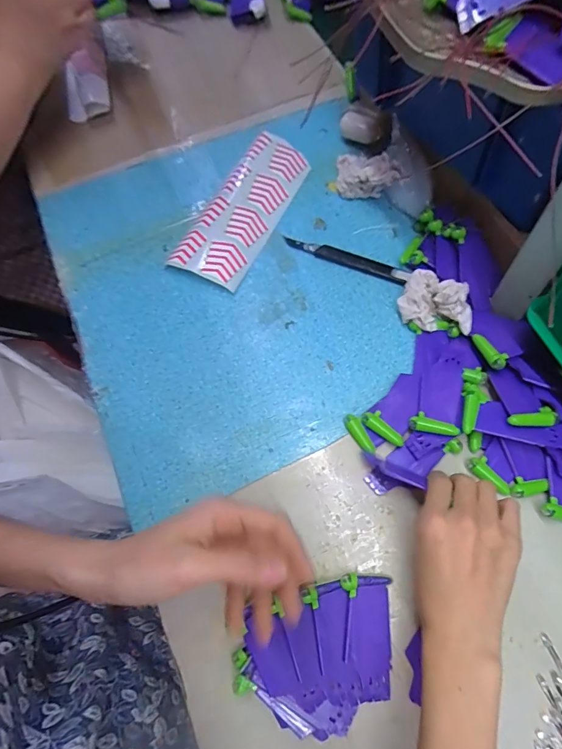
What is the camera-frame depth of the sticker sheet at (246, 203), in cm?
45.1
